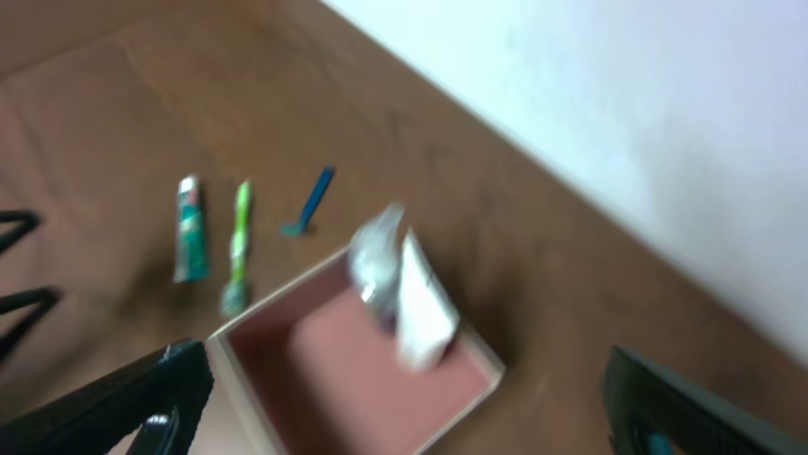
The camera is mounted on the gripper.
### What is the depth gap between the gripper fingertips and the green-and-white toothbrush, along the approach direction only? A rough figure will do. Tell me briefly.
Roughly 323 millimeters ahead of the tips.

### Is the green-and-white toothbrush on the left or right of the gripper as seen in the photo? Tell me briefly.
From what I can see, left.

